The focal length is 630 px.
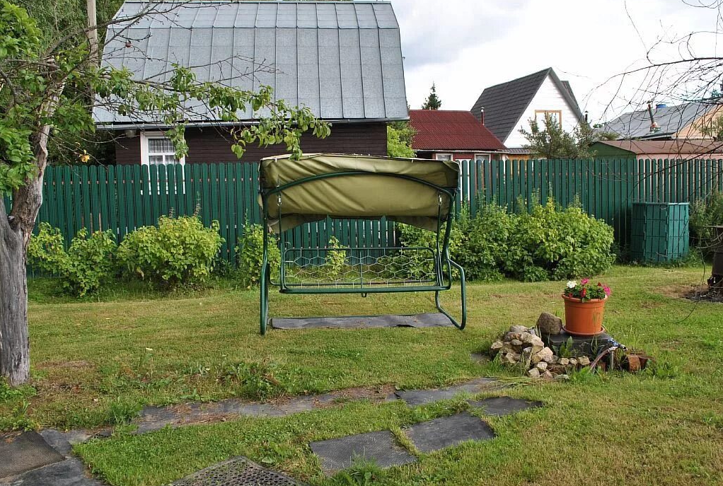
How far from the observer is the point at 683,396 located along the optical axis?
4.56 metres

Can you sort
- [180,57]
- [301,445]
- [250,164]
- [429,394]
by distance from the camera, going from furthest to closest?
[180,57], [250,164], [429,394], [301,445]

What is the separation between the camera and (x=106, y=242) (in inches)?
393

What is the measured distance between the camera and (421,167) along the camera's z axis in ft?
20.2

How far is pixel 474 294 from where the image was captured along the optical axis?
9.13m

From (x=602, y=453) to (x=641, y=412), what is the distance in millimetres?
784

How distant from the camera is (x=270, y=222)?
6837mm

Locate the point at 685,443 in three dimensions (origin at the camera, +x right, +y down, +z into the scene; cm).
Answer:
(192, 119, 373)

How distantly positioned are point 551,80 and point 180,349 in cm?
3290

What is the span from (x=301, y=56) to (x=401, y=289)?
11213mm

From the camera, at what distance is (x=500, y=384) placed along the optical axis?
16.6ft

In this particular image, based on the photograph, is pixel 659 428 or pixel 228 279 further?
pixel 228 279

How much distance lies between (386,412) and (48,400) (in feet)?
8.62

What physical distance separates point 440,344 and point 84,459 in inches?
138

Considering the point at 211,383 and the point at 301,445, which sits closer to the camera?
the point at 301,445

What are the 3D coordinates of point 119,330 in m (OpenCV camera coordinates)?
(-2.79, 1.01, 7.30)

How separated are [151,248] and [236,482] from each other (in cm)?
666

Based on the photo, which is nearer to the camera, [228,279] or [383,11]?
[228,279]

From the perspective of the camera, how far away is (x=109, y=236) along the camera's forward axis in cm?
1021

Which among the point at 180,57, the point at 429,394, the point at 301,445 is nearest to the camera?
the point at 301,445

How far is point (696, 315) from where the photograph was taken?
7.22m

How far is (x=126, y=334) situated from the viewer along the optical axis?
23.3 ft

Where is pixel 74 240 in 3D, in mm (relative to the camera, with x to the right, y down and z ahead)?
(-4587, -36, 10100)
